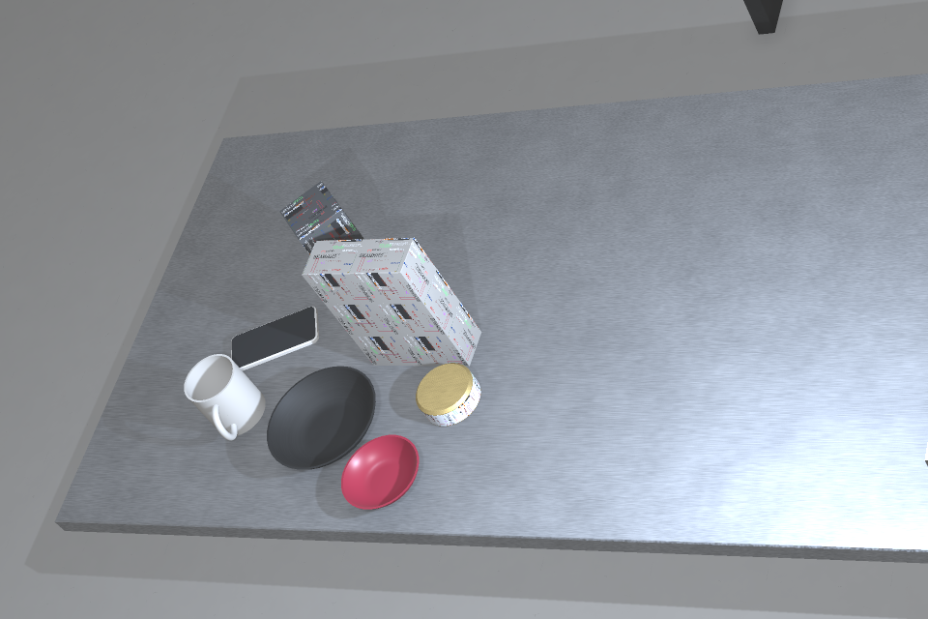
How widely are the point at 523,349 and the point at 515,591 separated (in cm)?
70.1

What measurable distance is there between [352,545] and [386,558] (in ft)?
0.27

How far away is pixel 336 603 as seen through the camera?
10.823 feet

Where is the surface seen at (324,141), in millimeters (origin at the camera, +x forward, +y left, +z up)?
(3037, 223, 268)

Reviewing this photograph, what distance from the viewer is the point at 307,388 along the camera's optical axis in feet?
8.79

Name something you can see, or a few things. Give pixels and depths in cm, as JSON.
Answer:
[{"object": "mug", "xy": [224, 396], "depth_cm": 266.1}]

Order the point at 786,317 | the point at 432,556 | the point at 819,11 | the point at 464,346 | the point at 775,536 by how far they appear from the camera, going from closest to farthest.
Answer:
the point at 775,536
the point at 786,317
the point at 464,346
the point at 432,556
the point at 819,11

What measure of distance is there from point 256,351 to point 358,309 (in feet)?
0.94

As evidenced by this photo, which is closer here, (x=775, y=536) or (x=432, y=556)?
(x=775, y=536)

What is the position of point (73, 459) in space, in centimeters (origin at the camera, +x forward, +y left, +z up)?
(381.1, 78.2, -30.1)

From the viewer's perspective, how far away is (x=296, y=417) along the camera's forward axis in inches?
105.22

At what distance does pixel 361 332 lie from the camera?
103.07 inches

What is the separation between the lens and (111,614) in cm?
351.2

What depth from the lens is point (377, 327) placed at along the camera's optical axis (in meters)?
2.59

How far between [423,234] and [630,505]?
0.64 m

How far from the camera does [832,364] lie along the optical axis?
2347 millimetres

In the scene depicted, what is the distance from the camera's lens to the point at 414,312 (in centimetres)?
253.1
